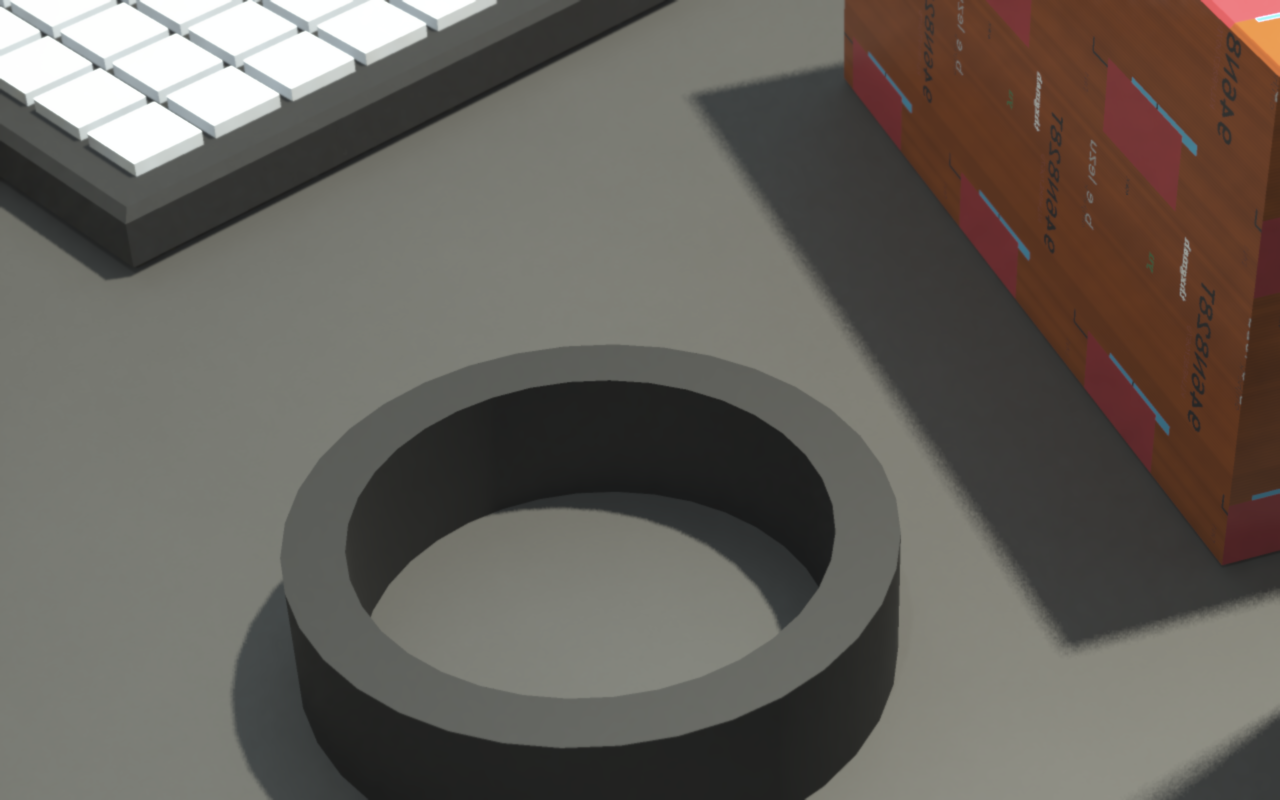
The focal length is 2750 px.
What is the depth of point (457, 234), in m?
0.535
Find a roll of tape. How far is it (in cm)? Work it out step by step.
Pixel: (595, 446)
Edge pixels: (282, 571), (899, 571)
Size in the image = 899 − 282 = 617 px
Actual size ≈ 9.4 cm
Depth = focal length × actual size / size in the image = 2750 × 9.4 / 617 = 41.9 cm
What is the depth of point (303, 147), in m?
0.545
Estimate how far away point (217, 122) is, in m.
0.539
